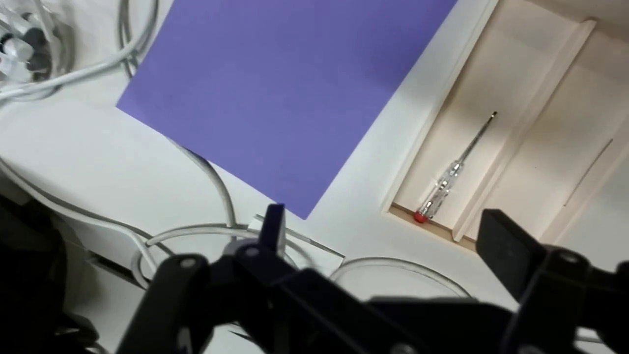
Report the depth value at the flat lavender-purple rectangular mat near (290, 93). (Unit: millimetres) ~408 millimeters
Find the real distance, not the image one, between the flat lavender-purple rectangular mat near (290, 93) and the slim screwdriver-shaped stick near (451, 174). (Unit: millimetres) ~203 millimeters
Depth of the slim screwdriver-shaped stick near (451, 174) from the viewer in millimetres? ~404 millimeters
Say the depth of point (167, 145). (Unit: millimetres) ~448 millimeters
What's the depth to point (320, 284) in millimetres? ~92 millimeters
